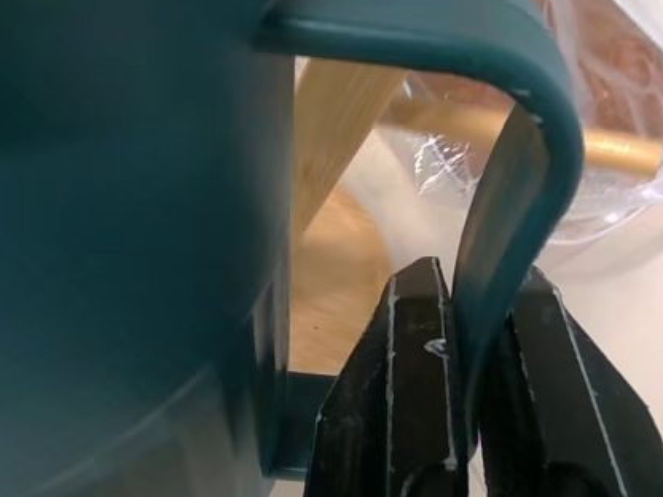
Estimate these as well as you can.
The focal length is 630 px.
Query: Which is the more faraway one, the spot at pixel [477, 351] or the spot at pixel [351, 247]? Reply in plain English.
Result: It would be the spot at pixel [351, 247].
Query: Which is the more faraway one, the spot at pixel [600, 271] or the spot at pixel [651, 424]? Reply in plain English.
Result: It would be the spot at pixel [600, 271].
Query: Which is the more faraway one, the spot at pixel [407, 295] or the spot at pixel [571, 140]? Reply in plain English.
Result: It would be the spot at pixel [407, 295].
Query: Would you say the spot at pixel [423, 365] sits under 100mm away from the camera? (yes/no)
Result: yes
Query: How far is the spot at pixel [651, 424] from the spot at pixel [600, 271]? Roughly is fine. Reply in plain English.
Result: Roughly 269mm in a straight line.
